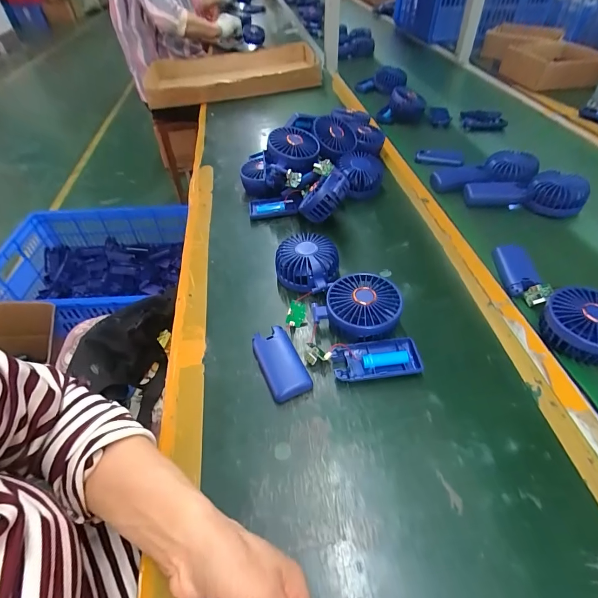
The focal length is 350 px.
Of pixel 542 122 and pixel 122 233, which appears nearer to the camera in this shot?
pixel 542 122

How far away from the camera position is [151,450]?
0.288 m

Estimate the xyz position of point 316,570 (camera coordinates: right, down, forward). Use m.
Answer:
(0.014, 0.213, 0.275)

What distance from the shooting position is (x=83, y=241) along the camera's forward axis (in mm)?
1416

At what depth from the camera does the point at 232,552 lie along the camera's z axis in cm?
21.8

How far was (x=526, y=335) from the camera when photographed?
0.412m

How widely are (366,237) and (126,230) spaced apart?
44.39 inches

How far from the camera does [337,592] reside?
0.265m

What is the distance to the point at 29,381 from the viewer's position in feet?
0.908

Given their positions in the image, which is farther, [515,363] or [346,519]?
[515,363]

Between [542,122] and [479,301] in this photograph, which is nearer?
[479,301]

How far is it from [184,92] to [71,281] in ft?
2.523

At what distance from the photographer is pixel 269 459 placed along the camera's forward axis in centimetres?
33.8

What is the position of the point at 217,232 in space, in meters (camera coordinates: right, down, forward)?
(-0.138, -0.113, 0.596)

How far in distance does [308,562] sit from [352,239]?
1.522 ft

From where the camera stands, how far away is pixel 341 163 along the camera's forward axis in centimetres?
63.2

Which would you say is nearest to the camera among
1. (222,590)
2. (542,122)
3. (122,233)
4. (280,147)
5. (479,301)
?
(222,590)

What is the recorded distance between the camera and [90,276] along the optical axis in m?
1.252

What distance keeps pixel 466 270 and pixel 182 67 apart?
51.35 inches

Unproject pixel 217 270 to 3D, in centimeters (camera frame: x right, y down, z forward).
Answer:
(-12.3, -4.2, 52.8)

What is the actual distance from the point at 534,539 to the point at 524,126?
1.186m

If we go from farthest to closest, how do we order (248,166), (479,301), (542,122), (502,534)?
(542,122) > (248,166) > (479,301) > (502,534)

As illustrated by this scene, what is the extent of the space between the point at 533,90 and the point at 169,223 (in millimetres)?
1290
